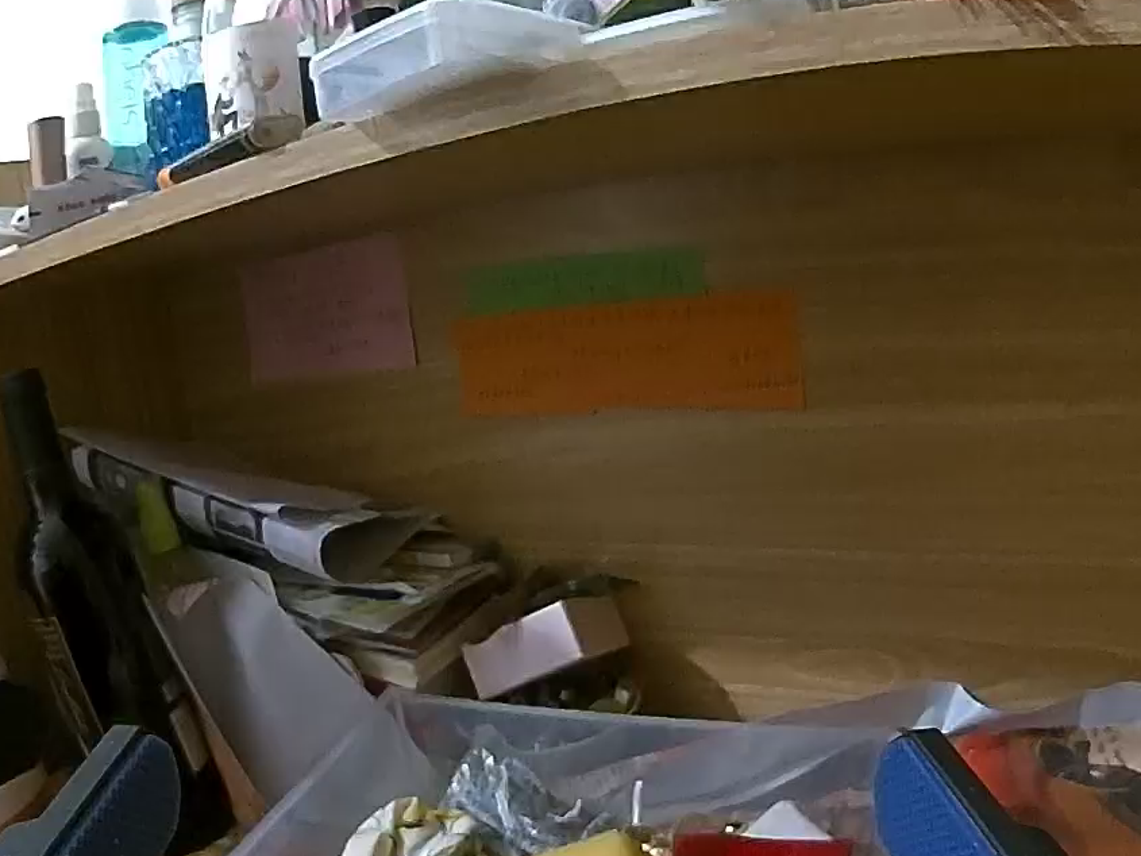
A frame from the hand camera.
Tell me the move, in the camera's own directions (left/right, up/down, forward/back), that brings the paper at (683, 353) to where the dark bottle at (107, 658) is.
[1] right 31 centimetres, down 16 centimetres, back 3 centimetres
[2] left 31 centimetres, down 16 centimetres, back 3 centimetres
[3] left 31 centimetres, up 16 centimetres, back 3 centimetres
[4] right 31 centimetres, up 16 centimetres, back 3 centimetres
[2] left 31 centimetres, down 16 centimetres, back 3 centimetres

For grasp planning: is the width of the paper at (683, 353) more than 10 centimetres?
[1] No
[2] Yes
[1] No

